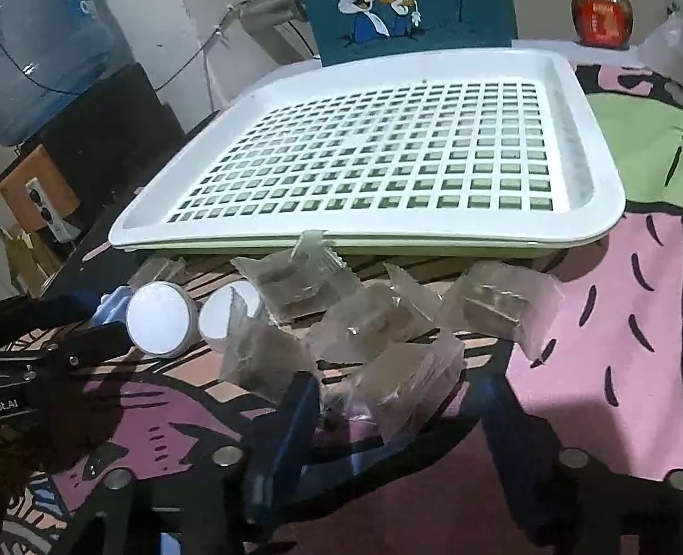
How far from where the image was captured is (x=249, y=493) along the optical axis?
6.9cm

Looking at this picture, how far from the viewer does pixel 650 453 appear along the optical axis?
8.7 centimetres

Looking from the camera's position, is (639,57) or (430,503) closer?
(430,503)

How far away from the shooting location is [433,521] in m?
0.103

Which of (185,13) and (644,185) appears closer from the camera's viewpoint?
(644,185)

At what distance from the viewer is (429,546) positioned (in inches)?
3.83

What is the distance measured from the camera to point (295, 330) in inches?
6.95

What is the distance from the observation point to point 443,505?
0.346ft

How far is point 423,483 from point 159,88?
690 mm

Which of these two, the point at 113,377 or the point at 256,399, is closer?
the point at 256,399

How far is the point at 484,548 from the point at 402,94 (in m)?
0.329

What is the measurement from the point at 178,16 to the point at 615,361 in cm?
65.0

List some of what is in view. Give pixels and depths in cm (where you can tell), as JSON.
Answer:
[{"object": "clear sachet", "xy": [408, 381]}, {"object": "cartoon tablecloth", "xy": [679, 312], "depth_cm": 11.4}]

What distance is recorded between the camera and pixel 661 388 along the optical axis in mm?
99

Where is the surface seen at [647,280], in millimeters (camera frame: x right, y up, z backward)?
(131, -1, -130)

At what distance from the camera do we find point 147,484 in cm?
6.9

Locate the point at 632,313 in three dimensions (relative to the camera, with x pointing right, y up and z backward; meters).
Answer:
(0.116, -0.015, -0.124)

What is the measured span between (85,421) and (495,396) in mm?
219
